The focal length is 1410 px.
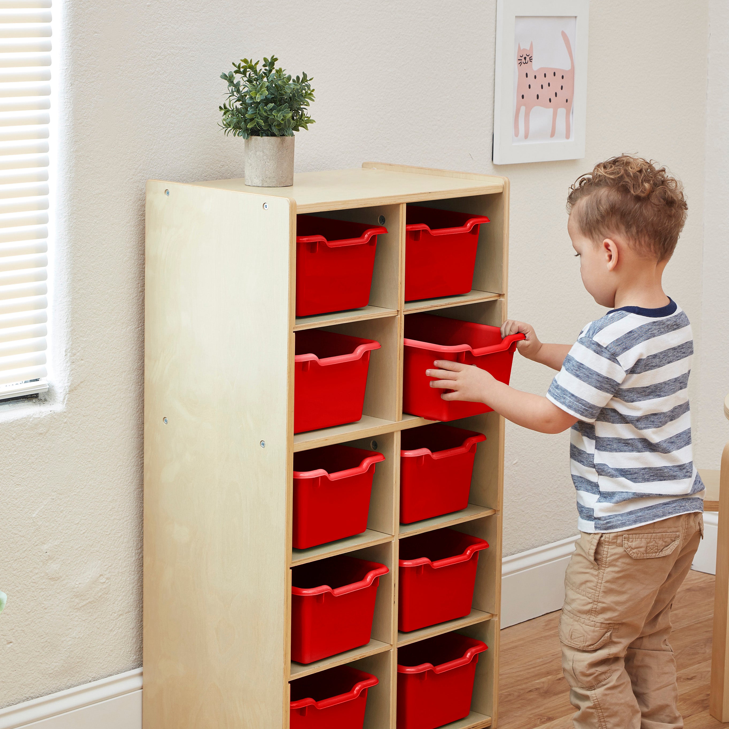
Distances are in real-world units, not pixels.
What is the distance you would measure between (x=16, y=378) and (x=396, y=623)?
2.67 ft

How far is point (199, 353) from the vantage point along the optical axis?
2.48m

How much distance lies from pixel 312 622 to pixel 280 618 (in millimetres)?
78

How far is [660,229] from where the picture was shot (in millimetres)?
2356

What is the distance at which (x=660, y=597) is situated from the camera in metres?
2.51

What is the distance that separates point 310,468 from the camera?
8.77 ft

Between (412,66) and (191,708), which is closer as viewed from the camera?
(191,708)

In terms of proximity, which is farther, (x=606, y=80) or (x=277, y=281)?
(x=606, y=80)

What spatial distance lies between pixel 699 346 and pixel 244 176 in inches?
66.3

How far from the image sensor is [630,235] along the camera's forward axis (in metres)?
2.35

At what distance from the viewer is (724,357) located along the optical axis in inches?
150

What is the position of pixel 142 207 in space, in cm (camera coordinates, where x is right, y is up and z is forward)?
(-40, 29, 259)

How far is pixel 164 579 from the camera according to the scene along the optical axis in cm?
261

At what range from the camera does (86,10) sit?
2468 millimetres

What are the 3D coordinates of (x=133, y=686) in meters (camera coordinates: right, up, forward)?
(-0.44, -0.61, 2.69)

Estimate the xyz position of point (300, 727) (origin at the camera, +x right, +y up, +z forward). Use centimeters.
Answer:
(-11, -64, 248)

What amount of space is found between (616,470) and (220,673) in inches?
31.1

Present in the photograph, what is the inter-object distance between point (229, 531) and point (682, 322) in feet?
2.82

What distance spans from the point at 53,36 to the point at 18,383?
1.97 ft

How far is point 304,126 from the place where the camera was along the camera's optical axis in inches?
100
